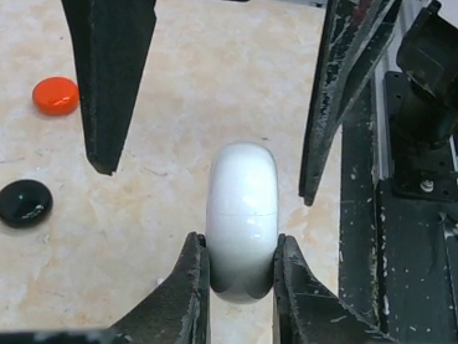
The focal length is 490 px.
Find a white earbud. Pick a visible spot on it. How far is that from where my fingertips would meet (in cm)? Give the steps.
Where the fingertips would meet: at (247, 248), depth ≈ 14.9 cm
White earbud: at (242, 229), depth ≈ 12.5 cm
Forward = object depth − fingertip depth = 12.5 − 14.9 = -2.4 cm
Right of the fingertips ≈ -0.1 cm
Down from the fingertips ≈ -0.8 cm
Total distance = √(forward² + right² + down²) = √((-2.4)² + (-0.1)² + (-0.8)²) = 2.5 cm
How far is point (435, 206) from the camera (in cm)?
49.2
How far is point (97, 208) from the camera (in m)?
0.456
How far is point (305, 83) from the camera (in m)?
0.599
